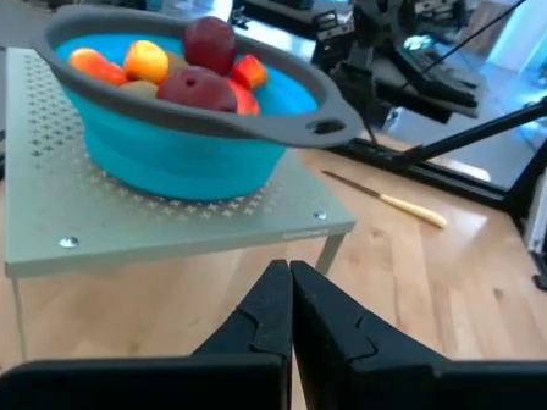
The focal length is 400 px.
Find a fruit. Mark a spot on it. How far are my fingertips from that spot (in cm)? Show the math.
Where the fingertips would meet: at (286, 274), depth ≈ 11.0 cm
Fruit: at (210, 37), depth ≈ 30.9 cm
Ahead = object depth − fingertip depth = 30.9 − 11.0 = 19.9 cm
Right of the fingertips ≈ -4.1 cm
Down from the fingertips ≈ -15.1 cm
Straight-line distance = √(ahead² + right² + down²) = √(19.9² + (-4.1)² + (-15.1)²) = 25.3 cm
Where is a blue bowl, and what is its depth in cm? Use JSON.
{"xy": [188, 153], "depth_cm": 21.5}
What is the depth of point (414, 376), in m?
0.04
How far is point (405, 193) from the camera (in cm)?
70.2
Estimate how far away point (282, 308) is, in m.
0.08
